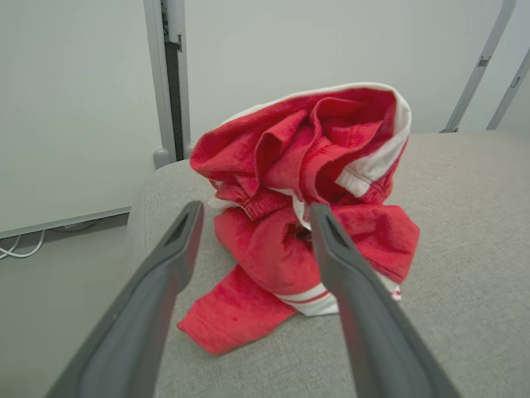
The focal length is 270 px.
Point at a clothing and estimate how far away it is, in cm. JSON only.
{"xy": [305, 166], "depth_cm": 16.1}
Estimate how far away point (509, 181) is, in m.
0.428
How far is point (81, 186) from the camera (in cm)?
65.4
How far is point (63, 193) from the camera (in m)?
0.645
